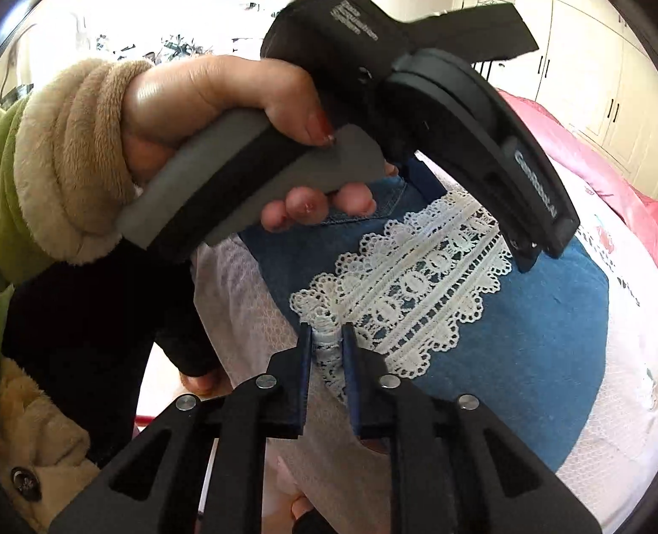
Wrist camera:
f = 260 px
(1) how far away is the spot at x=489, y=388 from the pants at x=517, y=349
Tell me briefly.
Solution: The 3D distance between the pants at x=517, y=349 and the spot at x=489, y=388 comes to 0.027 m.
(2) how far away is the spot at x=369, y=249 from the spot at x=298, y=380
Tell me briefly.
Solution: The 3D distance between the spot at x=298, y=380 and the spot at x=369, y=249 comes to 0.085 m.
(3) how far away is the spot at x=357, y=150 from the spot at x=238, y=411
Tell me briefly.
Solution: The 3D distance between the spot at x=238, y=411 and the spot at x=357, y=150 comes to 0.104 m.
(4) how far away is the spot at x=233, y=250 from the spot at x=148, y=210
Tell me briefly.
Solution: The 3D distance between the spot at x=148, y=210 and the spot at x=233, y=250 comes to 0.098 m.
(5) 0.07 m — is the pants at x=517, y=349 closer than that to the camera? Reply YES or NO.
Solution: NO.
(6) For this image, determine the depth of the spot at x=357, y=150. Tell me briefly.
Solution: The spot at x=357, y=150 sits 0.099 m from the camera.
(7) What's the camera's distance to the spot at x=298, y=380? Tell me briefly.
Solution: Along the camera's viewing axis, the spot at x=298, y=380 is 0.083 m out.
